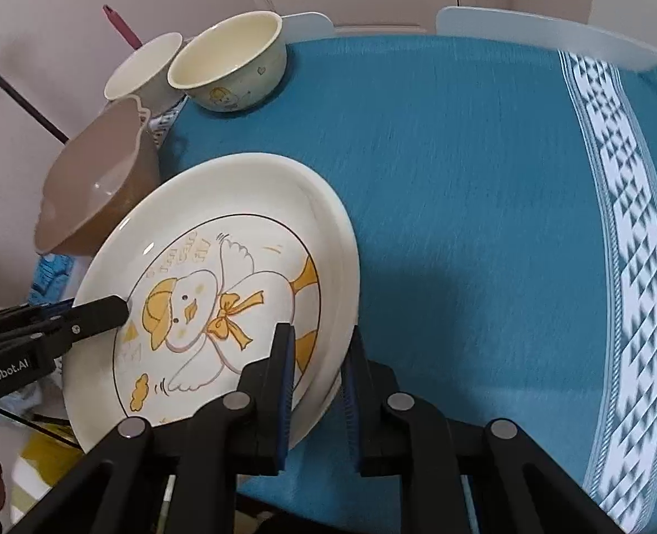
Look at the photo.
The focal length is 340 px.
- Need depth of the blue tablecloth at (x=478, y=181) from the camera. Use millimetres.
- The blue tablecloth at (x=478, y=181) sits about 201 mm away.
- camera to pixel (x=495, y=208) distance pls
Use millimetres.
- About 192 mm.
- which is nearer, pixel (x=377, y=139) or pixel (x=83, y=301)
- It's pixel (x=83, y=301).
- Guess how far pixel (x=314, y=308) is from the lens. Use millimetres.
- I'd estimate 134 mm.
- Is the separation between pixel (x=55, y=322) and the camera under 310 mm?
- Yes.
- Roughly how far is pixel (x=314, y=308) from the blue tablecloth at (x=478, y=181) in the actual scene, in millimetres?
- Estimated: 142 mm.
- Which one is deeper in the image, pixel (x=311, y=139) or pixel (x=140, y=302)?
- Pixel (x=311, y=139) is further away.
